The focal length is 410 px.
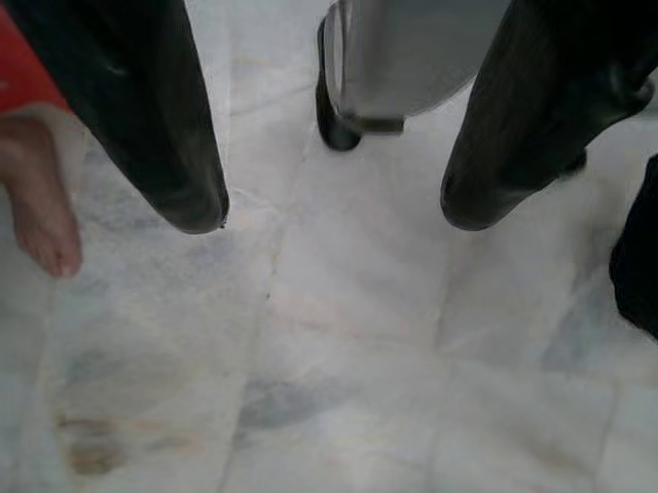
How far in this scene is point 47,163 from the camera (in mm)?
492

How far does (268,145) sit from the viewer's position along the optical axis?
0.57 m

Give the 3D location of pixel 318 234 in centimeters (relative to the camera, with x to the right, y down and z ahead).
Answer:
(-1.2, -2.7, 58.6)

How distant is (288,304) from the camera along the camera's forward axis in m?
0.60

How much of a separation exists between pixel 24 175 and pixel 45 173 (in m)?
0.02

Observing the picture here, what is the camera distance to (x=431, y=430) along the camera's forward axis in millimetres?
627

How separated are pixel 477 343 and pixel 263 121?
0.46 m

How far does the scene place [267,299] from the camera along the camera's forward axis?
59.6 cm

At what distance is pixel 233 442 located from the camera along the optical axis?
60.9 cm

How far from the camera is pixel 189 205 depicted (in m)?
0.08

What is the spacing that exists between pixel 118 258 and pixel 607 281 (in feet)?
2.39

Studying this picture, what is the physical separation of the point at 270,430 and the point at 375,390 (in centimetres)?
16.9

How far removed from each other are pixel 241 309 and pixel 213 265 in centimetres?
7.6

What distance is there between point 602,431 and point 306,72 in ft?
2.43

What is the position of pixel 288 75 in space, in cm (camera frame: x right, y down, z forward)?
(-5.3, -24.6, 55.7)

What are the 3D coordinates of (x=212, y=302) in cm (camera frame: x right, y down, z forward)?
(-16.7, 7.1, 59.4)

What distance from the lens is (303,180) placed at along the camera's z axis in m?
0.57

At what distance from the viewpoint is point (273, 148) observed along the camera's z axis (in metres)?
0.57
